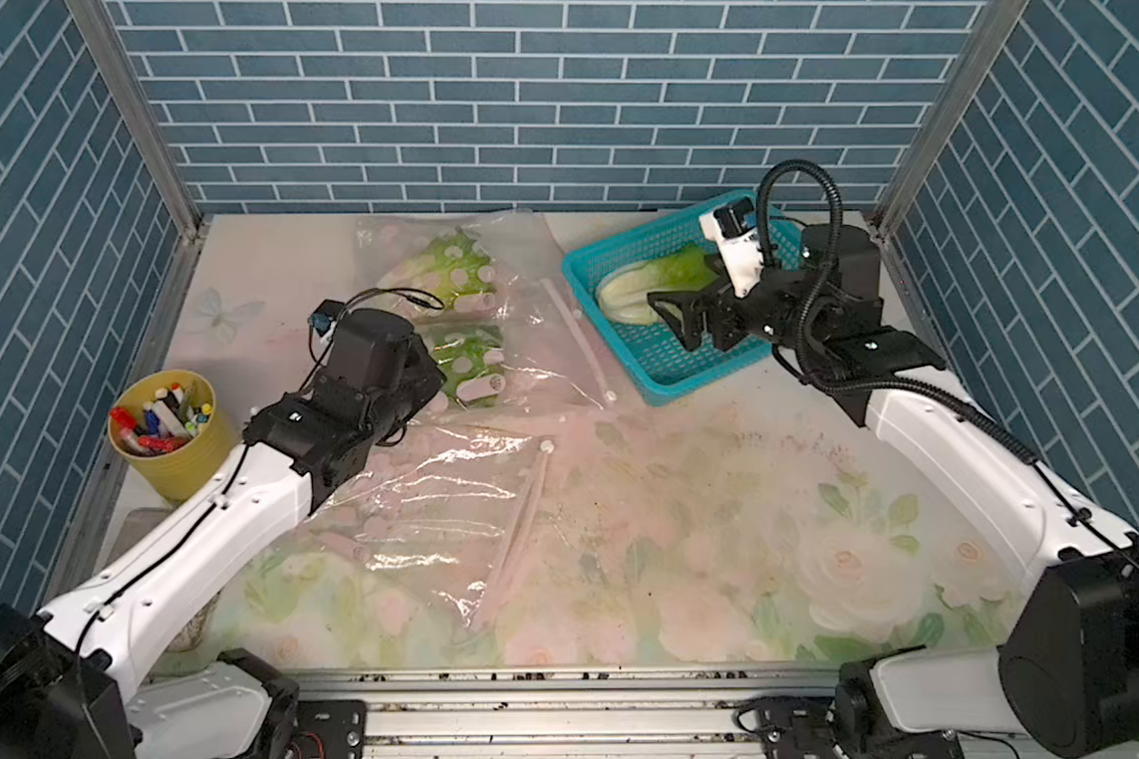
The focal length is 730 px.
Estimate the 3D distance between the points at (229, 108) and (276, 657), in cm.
75.6
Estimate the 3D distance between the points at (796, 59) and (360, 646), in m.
0.953
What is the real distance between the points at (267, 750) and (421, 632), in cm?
20.5
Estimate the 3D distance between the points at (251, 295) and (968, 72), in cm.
109.3
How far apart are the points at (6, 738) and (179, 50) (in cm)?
86.9
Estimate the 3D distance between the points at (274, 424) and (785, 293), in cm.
48.3
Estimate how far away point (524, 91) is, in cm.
108.0
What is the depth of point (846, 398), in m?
0.616
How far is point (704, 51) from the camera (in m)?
1.032
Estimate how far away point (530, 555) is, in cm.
87.1
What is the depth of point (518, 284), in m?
1.077
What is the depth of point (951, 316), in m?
1.116
